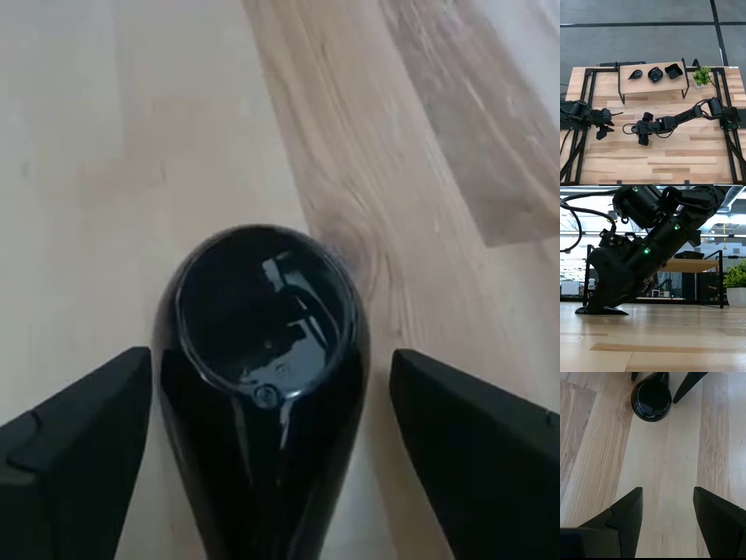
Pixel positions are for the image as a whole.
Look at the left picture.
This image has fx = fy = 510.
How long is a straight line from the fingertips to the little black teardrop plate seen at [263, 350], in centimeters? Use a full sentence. The little black teardrop plate seen at [263, 350] lies roughly 1.2 cm from the fingertips.
